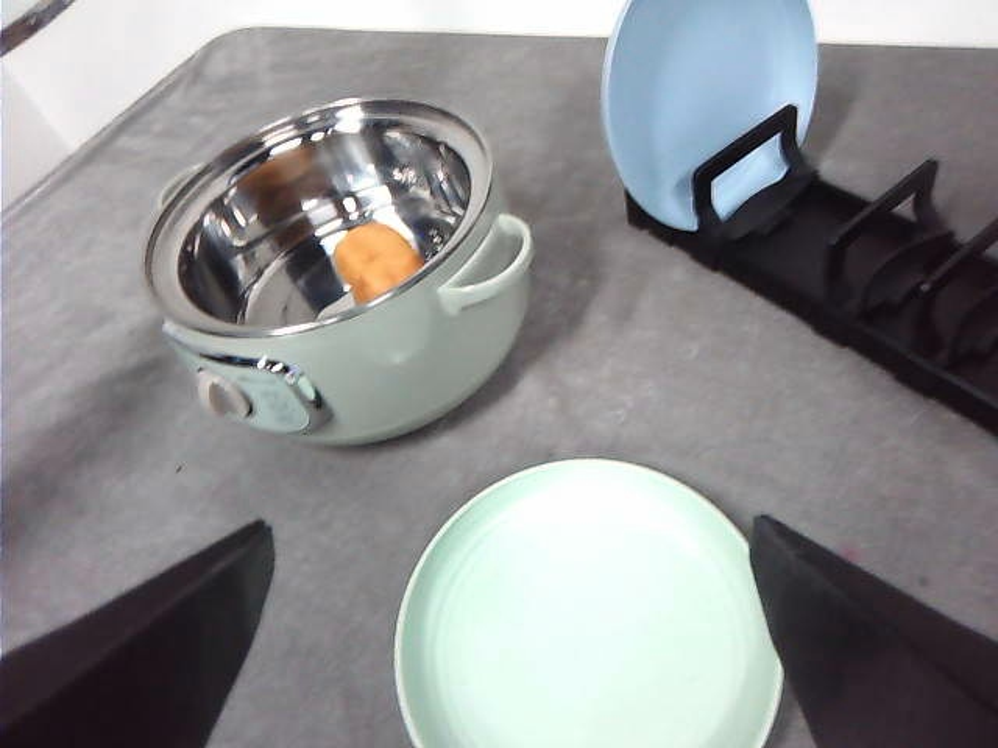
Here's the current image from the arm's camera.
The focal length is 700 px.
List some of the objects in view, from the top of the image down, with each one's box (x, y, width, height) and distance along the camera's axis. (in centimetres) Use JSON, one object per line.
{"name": "light blue plate", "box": [602, 0, 215, 231], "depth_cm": 51.6}
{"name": "black dish rack", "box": [627, 106, 371, 327], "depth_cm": 47.7}
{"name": "orange food item", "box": [334, 221, 90, 83], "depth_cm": 47.5}
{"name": "light green plate", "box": [395, 460, 386, 288], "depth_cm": 39.1}

